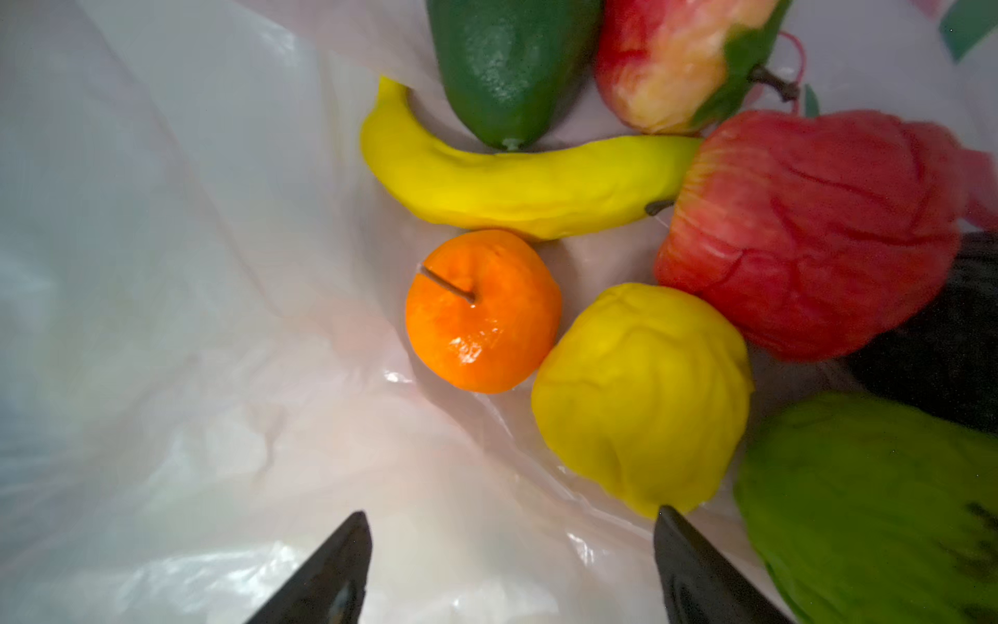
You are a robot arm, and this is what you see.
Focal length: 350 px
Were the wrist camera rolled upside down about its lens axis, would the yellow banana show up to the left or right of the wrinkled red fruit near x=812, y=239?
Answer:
Right
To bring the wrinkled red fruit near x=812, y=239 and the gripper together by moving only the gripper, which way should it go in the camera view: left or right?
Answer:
Right
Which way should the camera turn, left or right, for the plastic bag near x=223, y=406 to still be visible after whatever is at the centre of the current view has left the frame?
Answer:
Left
